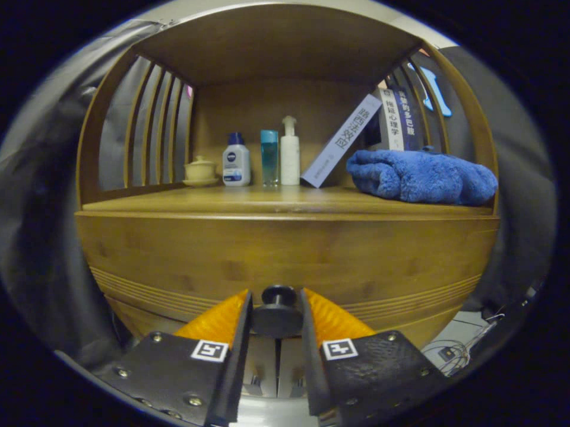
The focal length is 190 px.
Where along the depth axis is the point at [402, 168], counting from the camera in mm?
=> 148 millimeters
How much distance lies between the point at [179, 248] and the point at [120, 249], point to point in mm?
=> 83 millimeters
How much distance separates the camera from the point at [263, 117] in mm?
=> 467 millimeters
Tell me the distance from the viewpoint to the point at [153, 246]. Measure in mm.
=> 140 millimeters
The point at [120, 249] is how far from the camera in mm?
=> 142 millimeters
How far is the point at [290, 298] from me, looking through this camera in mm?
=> 133 millimeters
